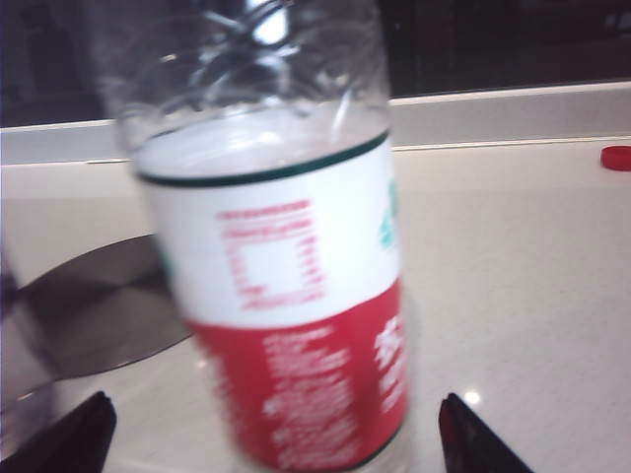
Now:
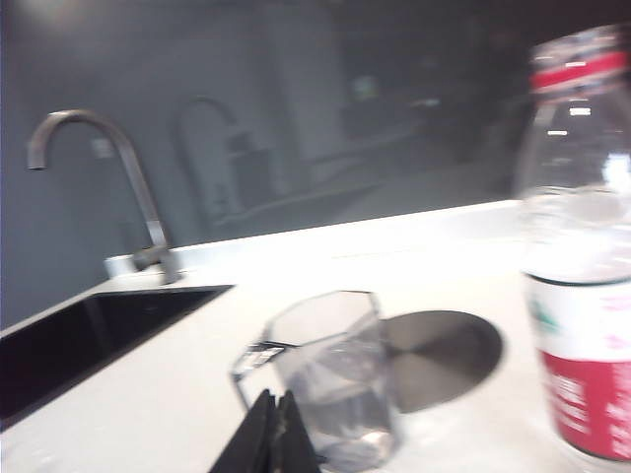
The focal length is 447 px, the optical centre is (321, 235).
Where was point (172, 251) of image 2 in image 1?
out of view
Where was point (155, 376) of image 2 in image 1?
out of view
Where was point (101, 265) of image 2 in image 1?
out of view
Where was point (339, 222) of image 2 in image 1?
[107, 116]
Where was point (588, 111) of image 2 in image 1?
out of view
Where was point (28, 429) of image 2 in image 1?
out of view
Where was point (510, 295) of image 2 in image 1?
hidden
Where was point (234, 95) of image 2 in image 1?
out of view
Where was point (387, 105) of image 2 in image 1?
out of view
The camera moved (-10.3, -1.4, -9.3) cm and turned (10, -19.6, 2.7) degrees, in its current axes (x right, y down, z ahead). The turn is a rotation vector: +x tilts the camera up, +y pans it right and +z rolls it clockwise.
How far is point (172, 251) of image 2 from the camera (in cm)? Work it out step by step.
Match in image 1: out of view, so can't triangulate
Depth by eye ≈ 100.7 cm
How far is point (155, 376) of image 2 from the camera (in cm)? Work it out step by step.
Match in image 1: out of view, so can't triangulate
Depth by eye ≈ 53.8 cm
